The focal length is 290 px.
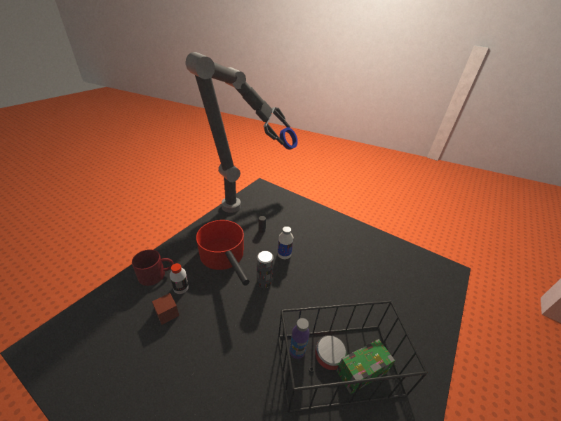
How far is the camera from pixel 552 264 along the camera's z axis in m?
2.082

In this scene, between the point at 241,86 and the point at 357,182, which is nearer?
the point at 241,86

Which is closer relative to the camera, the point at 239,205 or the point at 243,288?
the point at 243,288

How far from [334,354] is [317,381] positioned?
0.081 m

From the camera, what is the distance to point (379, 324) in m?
0.883

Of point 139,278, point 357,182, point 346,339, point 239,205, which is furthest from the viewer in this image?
point 357,182

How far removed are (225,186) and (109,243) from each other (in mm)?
1243

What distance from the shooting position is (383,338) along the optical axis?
0.864 m

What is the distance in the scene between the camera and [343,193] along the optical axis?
2.641 meters

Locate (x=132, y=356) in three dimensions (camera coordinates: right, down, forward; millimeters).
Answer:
(-405, 401, 785)

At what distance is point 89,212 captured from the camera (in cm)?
220.7

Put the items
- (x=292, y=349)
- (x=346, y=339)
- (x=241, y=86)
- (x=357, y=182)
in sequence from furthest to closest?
(x=357, y=182), (x=241, y=86), (x=346, y=339), (x=292, y=349)

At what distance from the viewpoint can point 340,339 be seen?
82.7 cm

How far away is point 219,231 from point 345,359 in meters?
0.648

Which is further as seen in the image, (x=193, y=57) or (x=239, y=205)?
(x=239, y=205)

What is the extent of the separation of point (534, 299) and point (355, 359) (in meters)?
1.808

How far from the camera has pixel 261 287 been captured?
984mm

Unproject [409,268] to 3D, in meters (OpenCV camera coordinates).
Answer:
(0.499, 0.223, 1.102)

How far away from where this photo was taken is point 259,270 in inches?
36.81

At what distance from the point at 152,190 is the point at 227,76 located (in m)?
1.746

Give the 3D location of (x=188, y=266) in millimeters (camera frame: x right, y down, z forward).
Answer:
(-333, 205, 1040)

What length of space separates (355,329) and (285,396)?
0.286m

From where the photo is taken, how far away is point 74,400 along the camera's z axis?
69.7cm
